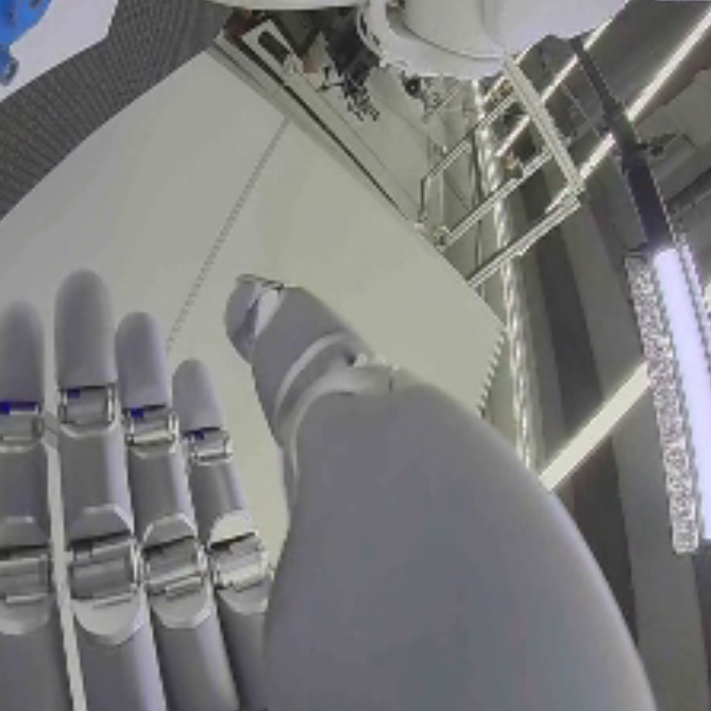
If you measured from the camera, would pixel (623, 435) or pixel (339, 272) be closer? It looks like pixel (339, 272) is nearer.
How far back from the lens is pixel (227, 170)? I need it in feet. It's 3.7 ft away.
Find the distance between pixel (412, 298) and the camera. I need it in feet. It's about 4.1 ft away.
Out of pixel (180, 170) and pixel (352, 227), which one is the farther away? My answer is pixel (352, 227).
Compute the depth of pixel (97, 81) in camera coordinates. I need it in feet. 1.2 ft.
